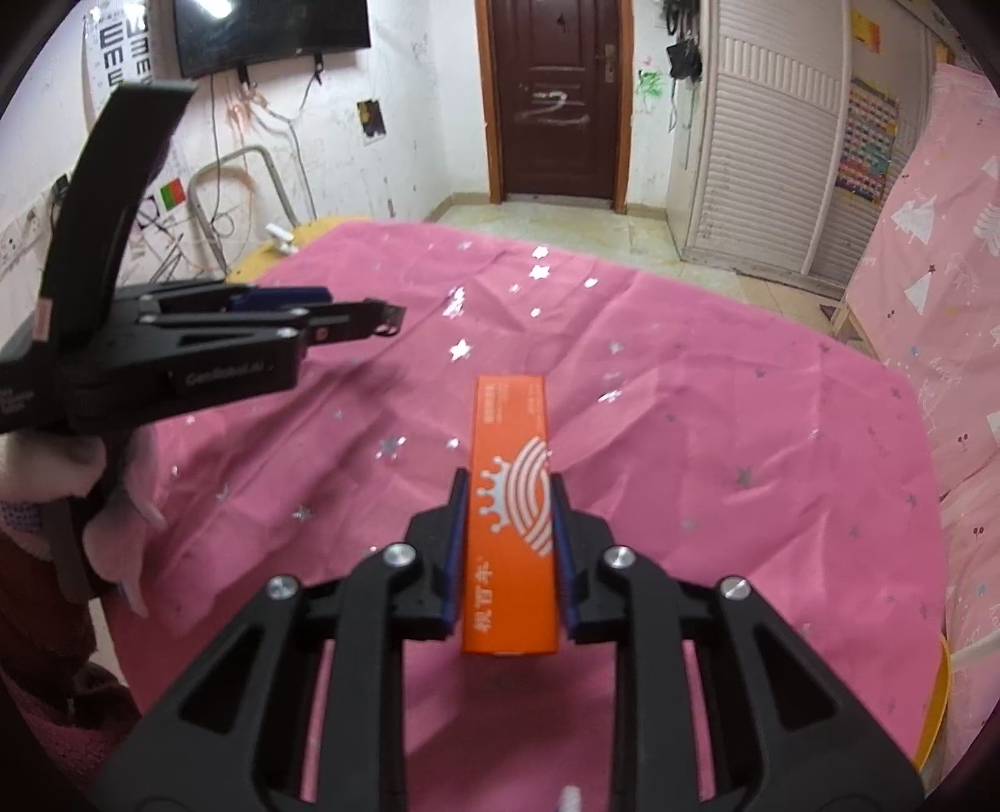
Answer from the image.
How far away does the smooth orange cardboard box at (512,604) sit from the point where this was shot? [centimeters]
8.2
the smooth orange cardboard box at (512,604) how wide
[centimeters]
2.1
